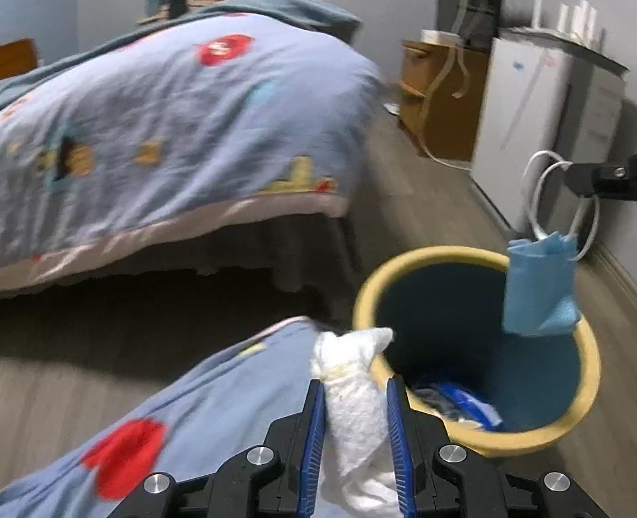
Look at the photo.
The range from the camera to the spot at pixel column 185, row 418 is 10.3 in.
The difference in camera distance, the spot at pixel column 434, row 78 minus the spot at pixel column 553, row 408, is 34.6 in.
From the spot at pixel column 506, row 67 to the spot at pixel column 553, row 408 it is 36.3 in.
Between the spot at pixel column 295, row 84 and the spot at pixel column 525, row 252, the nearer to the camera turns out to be the spot at pixel column 525, row 252.
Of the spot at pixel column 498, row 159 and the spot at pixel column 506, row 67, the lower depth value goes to the spot at pixel column 506, row 67.
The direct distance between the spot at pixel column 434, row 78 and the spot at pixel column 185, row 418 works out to 54.0 in.
